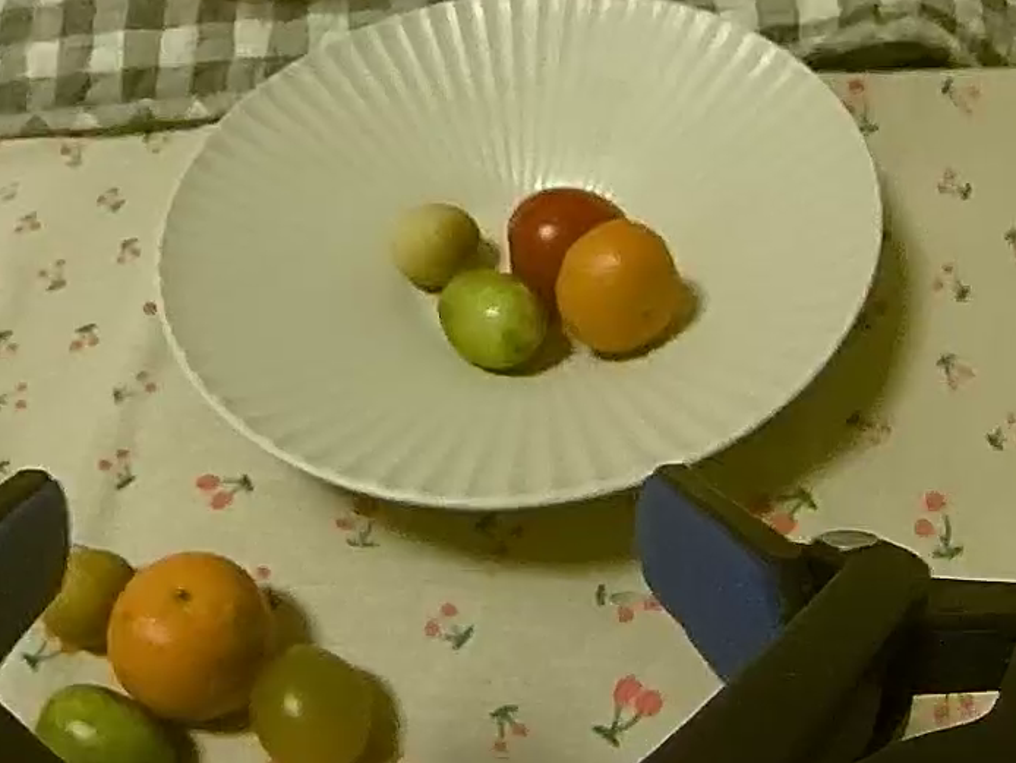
Is more or less of the plate near <781, 147> found on the photo's left half than on its right half?
less
A vertical line starts at the photo's centre and slides sideways. To cross the plate near <781, 147> before reaching a side edge, which way should it slide, left or right?
right
